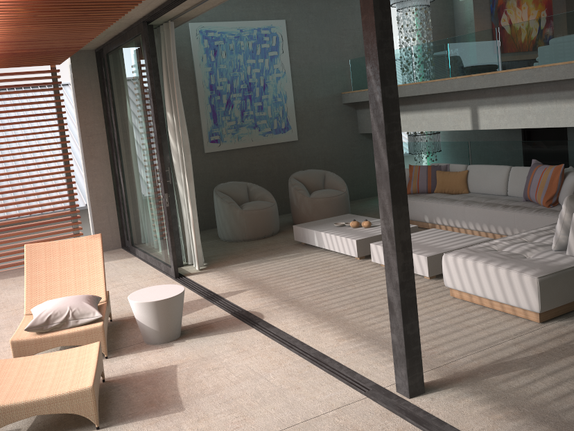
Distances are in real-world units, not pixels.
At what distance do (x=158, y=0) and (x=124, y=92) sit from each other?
2.28 m

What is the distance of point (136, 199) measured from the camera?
320 inches

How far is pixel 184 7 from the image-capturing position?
20.4 feet

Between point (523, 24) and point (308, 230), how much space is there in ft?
12.2

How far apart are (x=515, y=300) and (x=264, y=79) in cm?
643

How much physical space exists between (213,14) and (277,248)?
4.09 meters

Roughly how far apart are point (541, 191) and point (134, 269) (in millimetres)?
4944

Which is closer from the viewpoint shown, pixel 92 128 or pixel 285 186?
pixel 92 128

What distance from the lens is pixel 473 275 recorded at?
5082 mm

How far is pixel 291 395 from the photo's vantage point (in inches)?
157

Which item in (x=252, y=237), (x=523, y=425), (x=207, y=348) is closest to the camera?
(x=523, y=425)

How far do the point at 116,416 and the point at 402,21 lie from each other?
9.02 metres

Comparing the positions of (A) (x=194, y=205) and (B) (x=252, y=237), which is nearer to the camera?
(A) (x=194, y=205)

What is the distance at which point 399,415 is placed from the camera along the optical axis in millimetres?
3594

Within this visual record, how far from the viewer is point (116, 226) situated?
9178 millimetres

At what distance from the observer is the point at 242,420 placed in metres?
3.74

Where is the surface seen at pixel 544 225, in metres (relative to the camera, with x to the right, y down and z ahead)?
(2.70, 0.10, 6.50)

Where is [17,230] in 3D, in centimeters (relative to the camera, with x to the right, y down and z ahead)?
(-504, 27, 1142)

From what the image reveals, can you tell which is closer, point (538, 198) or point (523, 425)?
point (523, 425)

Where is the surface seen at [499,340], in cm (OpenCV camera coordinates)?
(150, 88, 444)

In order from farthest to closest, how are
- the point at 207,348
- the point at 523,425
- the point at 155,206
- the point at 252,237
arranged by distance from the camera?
the point at 252,237, the point at 155,206, the point at 207,348, the point at 523,425

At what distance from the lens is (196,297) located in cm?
633

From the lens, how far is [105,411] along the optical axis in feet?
13.3
